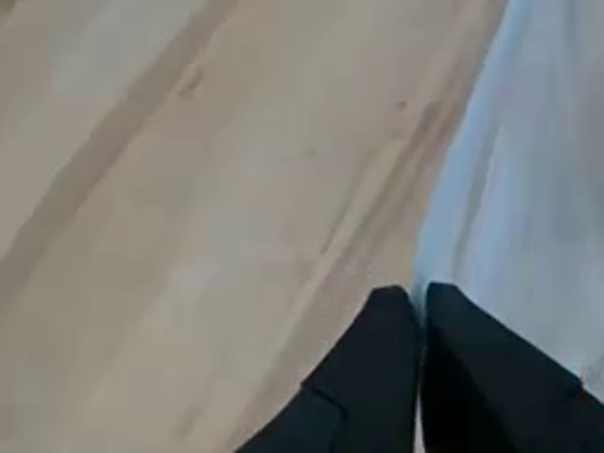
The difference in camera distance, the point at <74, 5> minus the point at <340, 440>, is 26.2 centimeters.
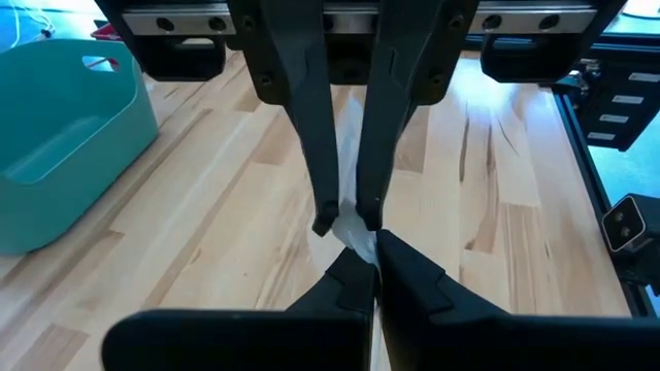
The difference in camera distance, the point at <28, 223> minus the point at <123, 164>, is -9.9 centimeters.
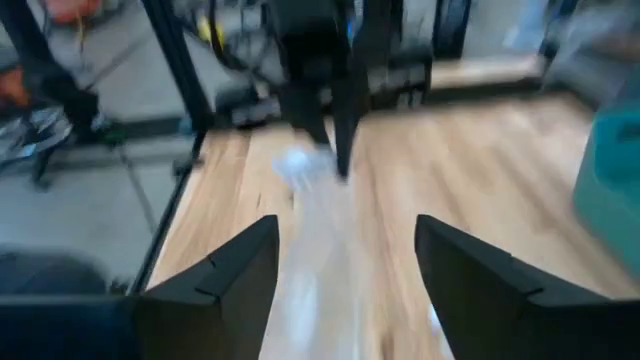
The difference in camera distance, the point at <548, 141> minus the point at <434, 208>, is 7.8 centimeters.
